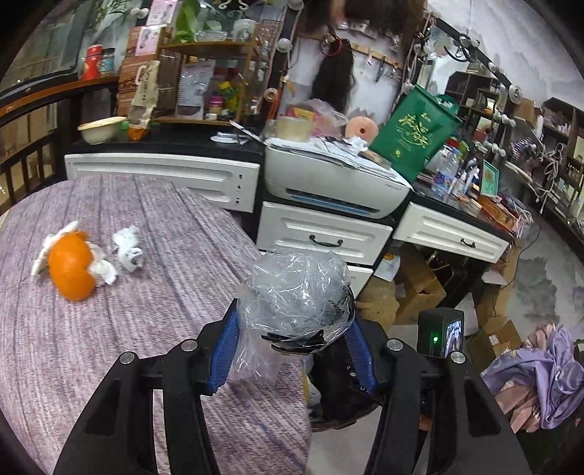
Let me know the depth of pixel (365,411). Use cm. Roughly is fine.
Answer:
28 cm
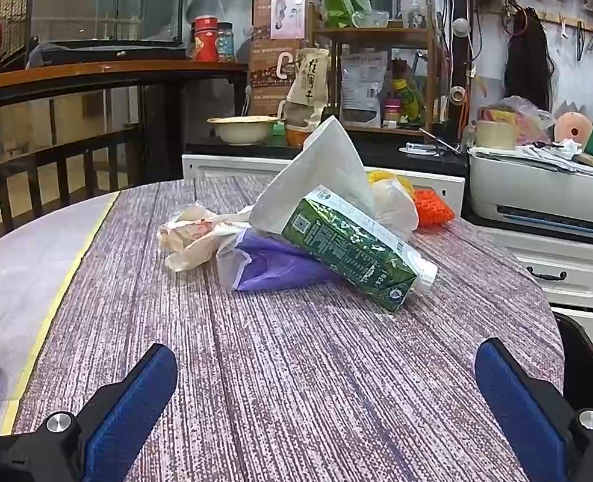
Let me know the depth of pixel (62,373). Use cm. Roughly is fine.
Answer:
23 cm
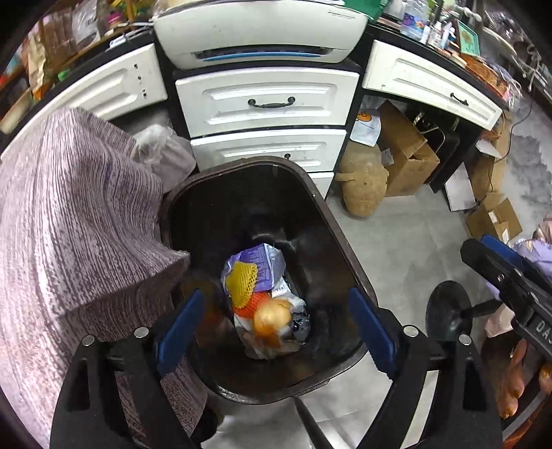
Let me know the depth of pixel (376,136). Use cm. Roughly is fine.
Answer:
72 cm
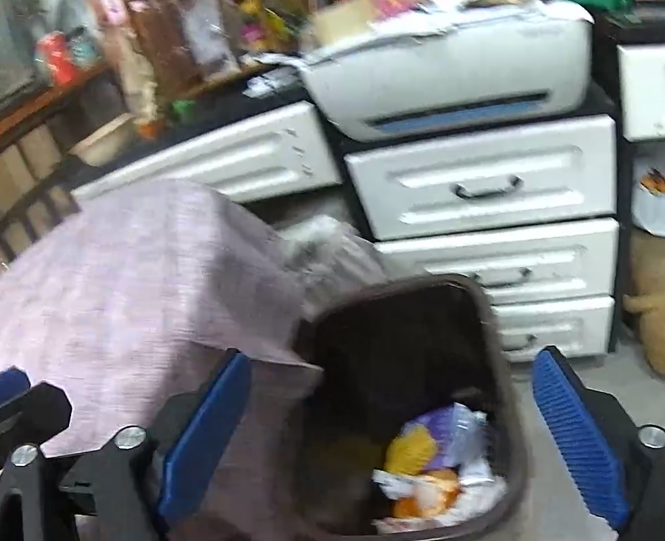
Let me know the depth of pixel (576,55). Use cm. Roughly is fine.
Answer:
41 cm
